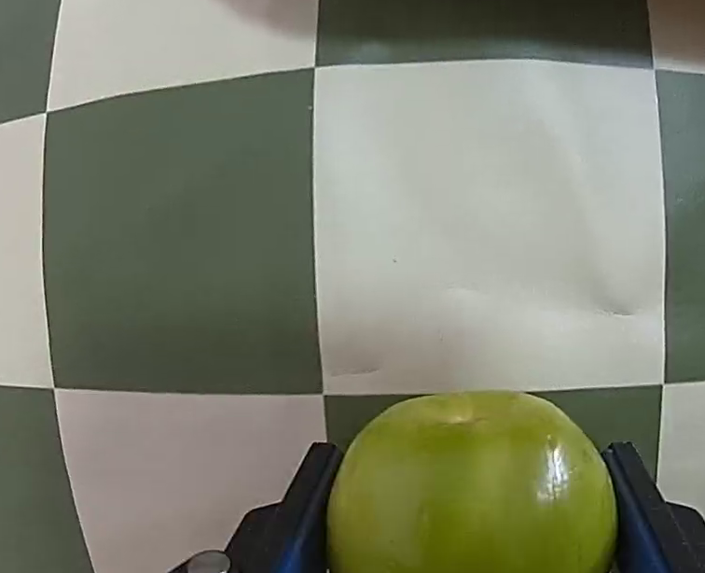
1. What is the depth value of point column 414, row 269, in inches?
roughly 5 inches
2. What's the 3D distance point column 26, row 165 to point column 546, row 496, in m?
roughly 0.17 metres
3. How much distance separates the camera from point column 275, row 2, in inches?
roughly 5 inches
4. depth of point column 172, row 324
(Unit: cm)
roughly 15 centimetres
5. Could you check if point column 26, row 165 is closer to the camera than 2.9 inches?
no
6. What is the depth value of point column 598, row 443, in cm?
roughly 13 centimetres
